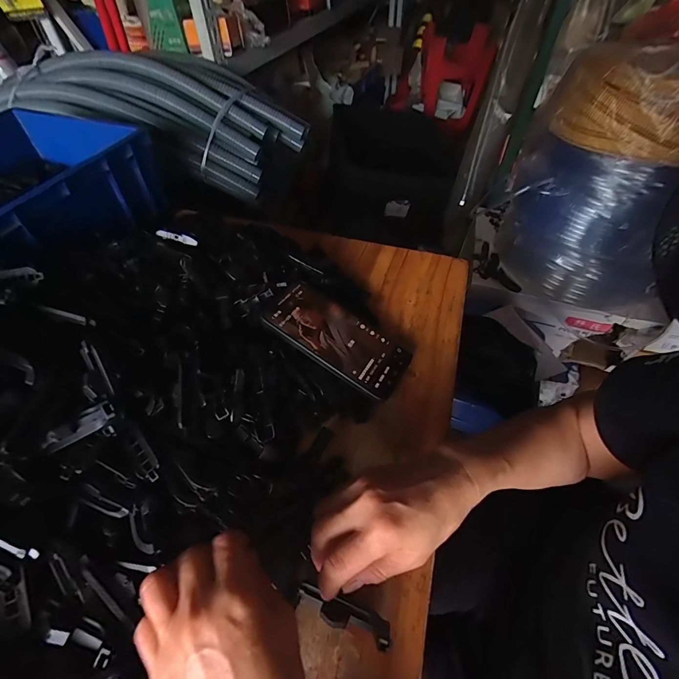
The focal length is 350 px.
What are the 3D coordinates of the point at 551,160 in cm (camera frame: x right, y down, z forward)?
(43.7, -36.9, 72.9)

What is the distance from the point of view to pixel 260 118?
78.3cm

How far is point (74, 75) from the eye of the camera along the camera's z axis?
0.697m

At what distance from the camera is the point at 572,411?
34.3 centimetres

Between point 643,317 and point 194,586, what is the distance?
0.978 meters

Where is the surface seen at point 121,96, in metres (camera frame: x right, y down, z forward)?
(-0.416, -0.463, 0.676)

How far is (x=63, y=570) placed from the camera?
0.246 metres

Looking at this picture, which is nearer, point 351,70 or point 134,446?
point 134,446

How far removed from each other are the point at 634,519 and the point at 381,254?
416 mm

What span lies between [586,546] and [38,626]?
1.406ft

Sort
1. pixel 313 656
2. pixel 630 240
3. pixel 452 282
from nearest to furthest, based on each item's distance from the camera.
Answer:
pixel 313 656
pixel 452 282
pixel 630 240

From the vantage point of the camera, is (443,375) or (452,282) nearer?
(443,375)

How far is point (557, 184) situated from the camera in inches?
27.70

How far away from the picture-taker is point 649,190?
0.630 metres

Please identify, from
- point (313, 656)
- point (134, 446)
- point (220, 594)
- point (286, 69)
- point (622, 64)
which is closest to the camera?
point (220, 594)

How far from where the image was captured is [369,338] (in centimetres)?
40.4

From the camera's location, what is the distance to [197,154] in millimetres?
717

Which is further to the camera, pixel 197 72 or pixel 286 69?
pixel 286 69

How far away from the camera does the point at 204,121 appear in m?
0.708

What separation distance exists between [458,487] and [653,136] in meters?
0.674

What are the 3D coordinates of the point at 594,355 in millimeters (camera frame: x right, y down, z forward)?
(652, 42, 904)

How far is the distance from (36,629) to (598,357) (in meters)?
1.099

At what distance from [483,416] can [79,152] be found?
0.886 meters
